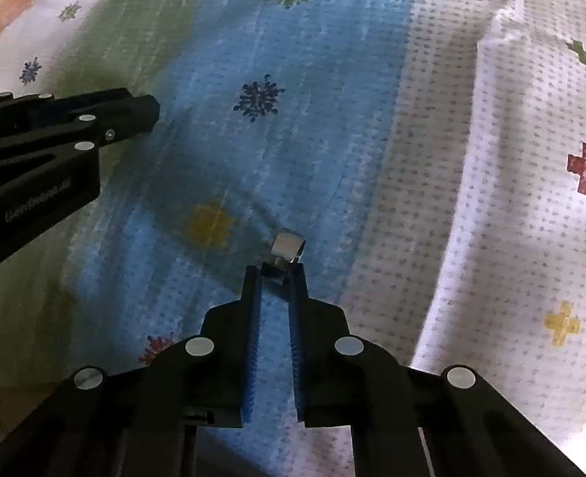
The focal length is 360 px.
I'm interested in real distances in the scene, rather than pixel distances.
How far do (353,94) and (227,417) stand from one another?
12.0cm

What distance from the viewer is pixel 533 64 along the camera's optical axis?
0.111 meters

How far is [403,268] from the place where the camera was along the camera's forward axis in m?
0.119

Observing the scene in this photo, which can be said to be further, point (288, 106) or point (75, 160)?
point (288, 106)

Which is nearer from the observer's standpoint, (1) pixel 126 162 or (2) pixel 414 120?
(2) pixel 414 120

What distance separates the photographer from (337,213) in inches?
5.03

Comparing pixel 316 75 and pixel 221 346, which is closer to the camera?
pixel 221 346

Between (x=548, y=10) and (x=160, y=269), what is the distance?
0.705ft

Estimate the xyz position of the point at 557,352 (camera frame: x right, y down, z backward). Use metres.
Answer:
(0.094, 0.044, -0.098)

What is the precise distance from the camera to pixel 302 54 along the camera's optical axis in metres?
0.140

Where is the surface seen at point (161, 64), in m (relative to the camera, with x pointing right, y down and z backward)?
(-0.068, -0.088, -0.160)

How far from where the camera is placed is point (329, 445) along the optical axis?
116 millimetres

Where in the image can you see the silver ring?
(285,251)

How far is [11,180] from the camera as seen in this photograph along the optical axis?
79 millimetres

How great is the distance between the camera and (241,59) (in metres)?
0.148

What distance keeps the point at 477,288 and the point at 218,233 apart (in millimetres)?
98

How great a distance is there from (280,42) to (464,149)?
9.2cm

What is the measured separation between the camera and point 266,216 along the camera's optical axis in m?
0.135
